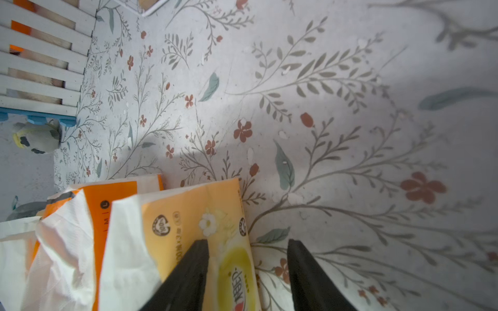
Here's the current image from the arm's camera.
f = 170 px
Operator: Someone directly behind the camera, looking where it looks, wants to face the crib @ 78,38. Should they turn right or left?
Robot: left
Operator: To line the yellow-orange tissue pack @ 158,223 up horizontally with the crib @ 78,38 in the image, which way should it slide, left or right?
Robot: left
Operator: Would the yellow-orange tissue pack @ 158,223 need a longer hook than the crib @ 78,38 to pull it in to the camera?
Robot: no
